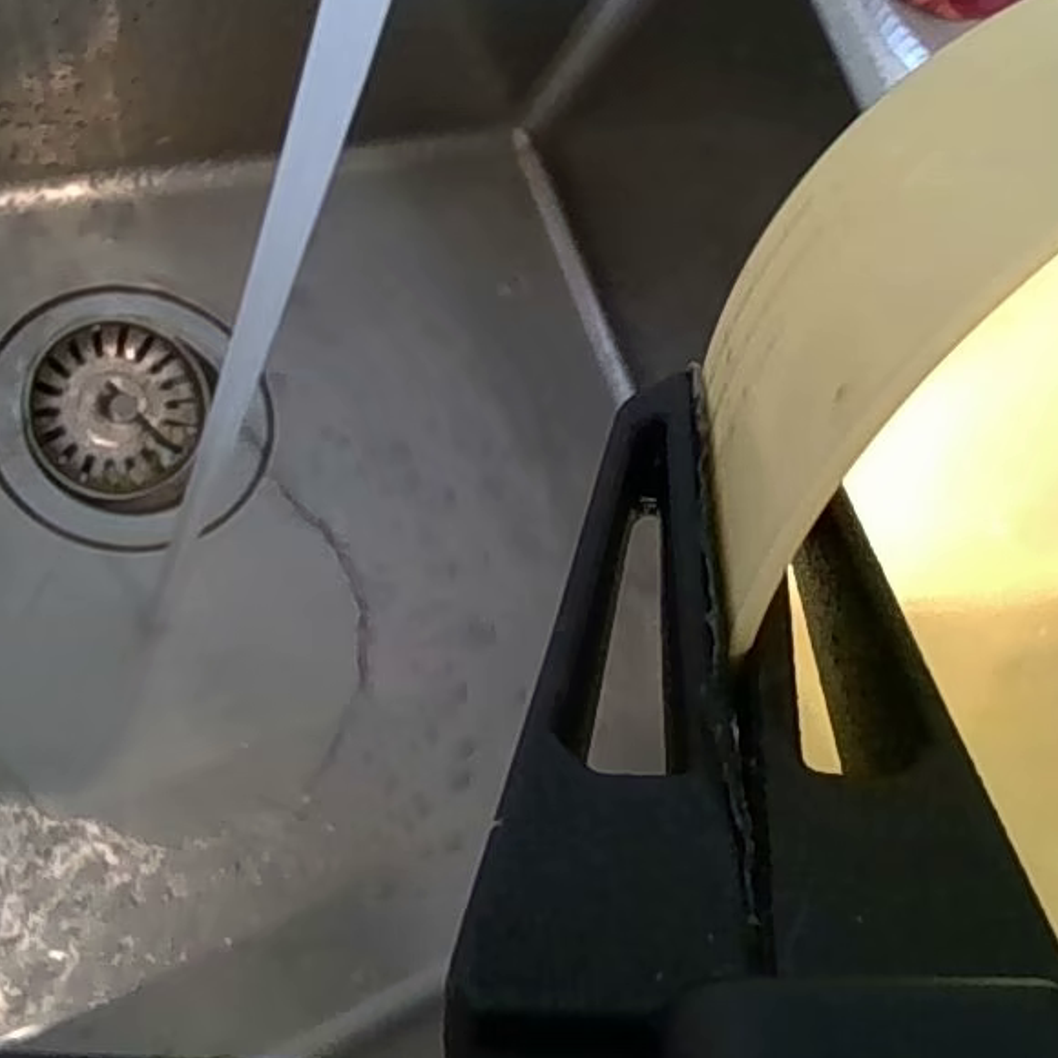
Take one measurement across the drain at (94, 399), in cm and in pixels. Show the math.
True size ≈ 10.8 cm
Edges: (53, 530), (130, 289)
Size in pixels = √((130 - 53)² + (530 - 289)²) = 253 px
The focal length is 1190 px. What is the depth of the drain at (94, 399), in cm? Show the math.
Depth = focal length · true size / size in pixels = 1190 · 10.8 / 253 = 50.8 cm
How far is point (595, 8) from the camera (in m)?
0.515
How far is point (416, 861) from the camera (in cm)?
48.5
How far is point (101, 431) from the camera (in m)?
0.483
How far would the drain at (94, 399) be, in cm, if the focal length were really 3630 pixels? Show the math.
Depth = focal length · true size / size in pixels = 3630 · 10.8 / 253 = 155.0 cm
